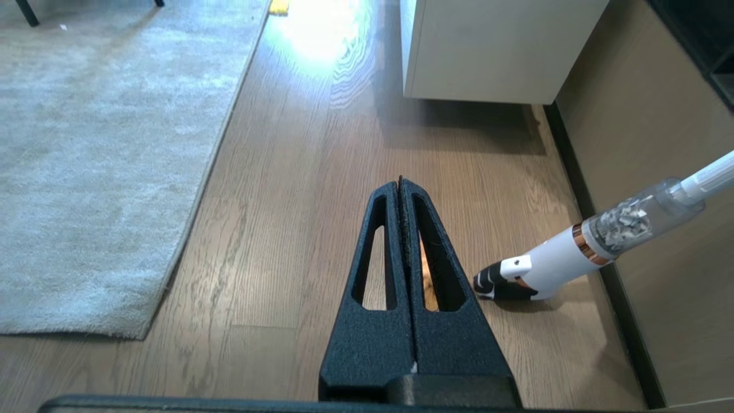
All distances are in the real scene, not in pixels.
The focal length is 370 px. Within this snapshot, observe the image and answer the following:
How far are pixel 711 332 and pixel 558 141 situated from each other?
0.56 m

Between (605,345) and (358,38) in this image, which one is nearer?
(605,345)

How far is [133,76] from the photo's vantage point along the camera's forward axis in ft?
3.56

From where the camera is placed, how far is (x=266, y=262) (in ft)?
2.53

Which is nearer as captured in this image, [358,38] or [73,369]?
[73,369]

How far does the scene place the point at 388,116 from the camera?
1.04 meters

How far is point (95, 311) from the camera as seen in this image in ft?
2.23

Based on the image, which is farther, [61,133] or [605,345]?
[61,133]

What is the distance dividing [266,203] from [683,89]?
0.82 m

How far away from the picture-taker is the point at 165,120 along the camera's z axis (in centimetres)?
98.8

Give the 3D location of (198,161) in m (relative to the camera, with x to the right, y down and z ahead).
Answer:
(-0.421, -0.114, 0.910)

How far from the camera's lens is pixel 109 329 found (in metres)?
0.66

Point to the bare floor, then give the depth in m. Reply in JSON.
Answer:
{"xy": [275, 229], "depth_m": 0.817}

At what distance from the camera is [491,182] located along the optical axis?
36.16 inches

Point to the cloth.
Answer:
(280, 8)

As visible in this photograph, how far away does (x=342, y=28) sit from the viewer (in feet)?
4.19

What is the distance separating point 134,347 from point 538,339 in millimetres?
754

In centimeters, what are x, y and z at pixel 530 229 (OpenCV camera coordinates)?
(37.1, 4.9, 84.3)

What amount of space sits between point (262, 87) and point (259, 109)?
9.5 centimetres
